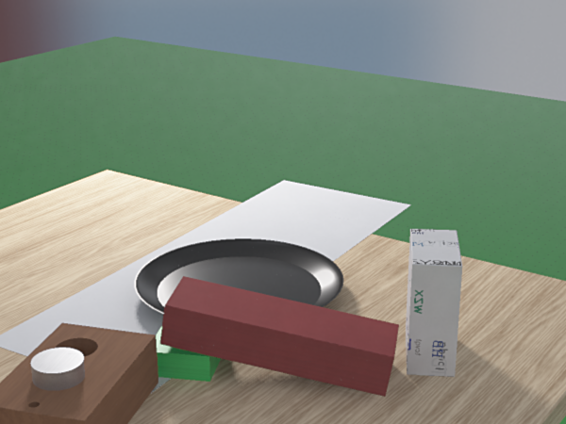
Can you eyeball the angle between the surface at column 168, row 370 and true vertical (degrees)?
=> Approx. 0 deg
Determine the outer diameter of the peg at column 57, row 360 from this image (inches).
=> Approx. 1.7 inches
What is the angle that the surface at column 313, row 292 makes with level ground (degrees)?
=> Approx. 0 deg
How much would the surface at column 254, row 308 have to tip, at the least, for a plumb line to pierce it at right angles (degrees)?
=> Approx. 9 deg
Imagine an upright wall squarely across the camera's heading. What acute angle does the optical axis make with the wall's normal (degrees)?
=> Approx. 21 deg
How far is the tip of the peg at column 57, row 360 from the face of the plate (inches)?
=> Approx. 0.7 inches
